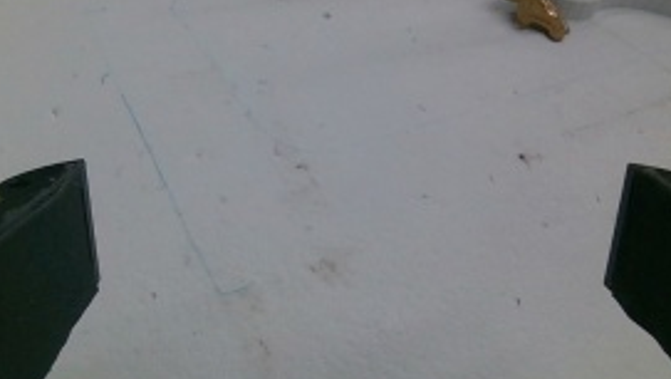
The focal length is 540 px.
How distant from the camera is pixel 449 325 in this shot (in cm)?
20.5

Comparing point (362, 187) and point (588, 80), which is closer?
point (362, 187)

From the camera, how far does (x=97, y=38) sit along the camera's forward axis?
0.292 m

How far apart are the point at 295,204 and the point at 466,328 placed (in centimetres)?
8.4

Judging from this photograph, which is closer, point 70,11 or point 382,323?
point 382,323

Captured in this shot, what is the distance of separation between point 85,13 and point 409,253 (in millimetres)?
238

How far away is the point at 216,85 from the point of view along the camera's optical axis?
281 millimetres

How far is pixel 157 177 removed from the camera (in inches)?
9.06

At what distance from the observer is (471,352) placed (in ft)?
0.654

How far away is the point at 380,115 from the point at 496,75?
91 millimetres

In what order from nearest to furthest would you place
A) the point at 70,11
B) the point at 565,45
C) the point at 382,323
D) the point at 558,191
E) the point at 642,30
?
the point at 382,323
the point at 558,191
the point at 70,11
the point at 565,45
the point at 642,30

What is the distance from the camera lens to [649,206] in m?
0.082

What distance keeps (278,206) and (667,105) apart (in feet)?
0.839

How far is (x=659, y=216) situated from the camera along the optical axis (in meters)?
0.081

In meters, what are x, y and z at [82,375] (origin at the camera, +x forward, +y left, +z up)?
(0.169, 0.081, -0.059)

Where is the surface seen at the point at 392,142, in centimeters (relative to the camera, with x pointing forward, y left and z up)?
(27.1, -2.8, 2.4)

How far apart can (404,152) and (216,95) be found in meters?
0.101

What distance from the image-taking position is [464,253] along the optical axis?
0.754ft

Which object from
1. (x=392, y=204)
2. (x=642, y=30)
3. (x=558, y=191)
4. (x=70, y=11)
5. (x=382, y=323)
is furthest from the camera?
(x=642, y=30)

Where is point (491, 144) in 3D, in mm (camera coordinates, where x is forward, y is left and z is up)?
(282, -80, 23)

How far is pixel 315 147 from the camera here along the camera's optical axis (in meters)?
0.260

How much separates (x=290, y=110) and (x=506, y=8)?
8.32 inches
